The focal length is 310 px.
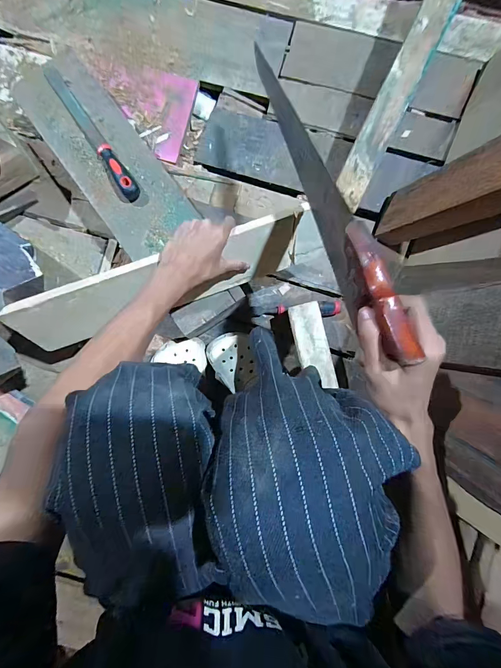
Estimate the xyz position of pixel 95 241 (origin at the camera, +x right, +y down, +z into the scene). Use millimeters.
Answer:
(-319, -192, 660)

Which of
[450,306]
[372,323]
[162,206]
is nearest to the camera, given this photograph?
[372,323]

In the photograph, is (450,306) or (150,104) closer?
(450,306)

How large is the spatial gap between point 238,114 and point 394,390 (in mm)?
682

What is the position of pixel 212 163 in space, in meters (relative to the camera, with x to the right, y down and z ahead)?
(-0.081, -0.365, 0.684)

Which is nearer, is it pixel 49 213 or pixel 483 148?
pixel 483 148

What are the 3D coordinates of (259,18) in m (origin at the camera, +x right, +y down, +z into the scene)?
(0.020, -0.676, 0.690)

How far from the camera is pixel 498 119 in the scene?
53.6 centimetres

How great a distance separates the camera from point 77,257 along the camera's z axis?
2.186 ft

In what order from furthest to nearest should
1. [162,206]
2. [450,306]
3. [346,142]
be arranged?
[346,142]
[162,206]
[450,306]

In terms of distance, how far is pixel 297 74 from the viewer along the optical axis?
686mm

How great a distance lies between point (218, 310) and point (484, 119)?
589mm

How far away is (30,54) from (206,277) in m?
0.706

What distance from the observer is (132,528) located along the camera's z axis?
17.2cm

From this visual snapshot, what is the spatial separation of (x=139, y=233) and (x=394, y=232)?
18.60 inches

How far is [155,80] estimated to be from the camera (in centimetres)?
68.3

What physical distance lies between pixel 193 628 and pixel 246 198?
2.170 feet

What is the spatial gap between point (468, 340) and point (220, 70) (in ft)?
2.408

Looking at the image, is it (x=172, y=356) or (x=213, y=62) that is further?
(x=213, y=62)

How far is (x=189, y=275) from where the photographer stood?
41.9cm

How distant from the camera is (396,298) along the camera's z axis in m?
0.284

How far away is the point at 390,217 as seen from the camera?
61.3 cm

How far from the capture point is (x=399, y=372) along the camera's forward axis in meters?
0.281
